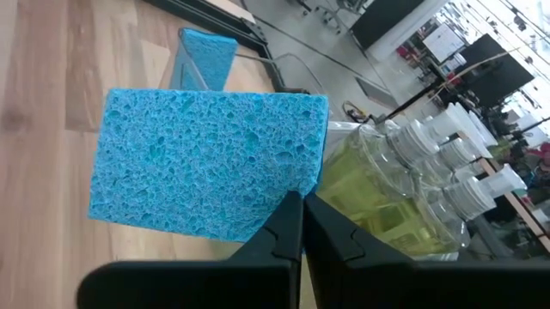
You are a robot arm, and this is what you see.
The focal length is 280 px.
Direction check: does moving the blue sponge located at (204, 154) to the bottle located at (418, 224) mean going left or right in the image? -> right
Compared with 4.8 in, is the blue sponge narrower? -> yes
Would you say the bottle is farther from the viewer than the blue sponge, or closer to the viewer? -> farther
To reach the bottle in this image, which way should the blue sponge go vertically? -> down
